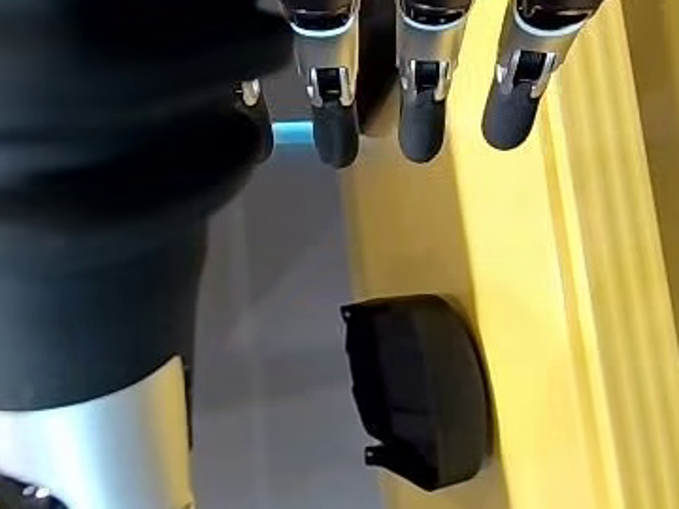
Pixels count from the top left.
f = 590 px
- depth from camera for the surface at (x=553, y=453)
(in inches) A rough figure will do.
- Roughly 11in from the viewpoint.
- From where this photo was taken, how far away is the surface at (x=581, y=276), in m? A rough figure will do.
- Close to 0.24m.
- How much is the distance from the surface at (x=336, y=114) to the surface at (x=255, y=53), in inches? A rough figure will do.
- My estimate is 4in.
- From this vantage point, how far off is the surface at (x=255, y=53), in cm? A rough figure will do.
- The camera is 6cm from the surface at (x=255, y=53).
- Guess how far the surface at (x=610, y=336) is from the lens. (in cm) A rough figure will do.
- The depth is 24cm.
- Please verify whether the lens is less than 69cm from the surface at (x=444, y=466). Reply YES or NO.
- YES
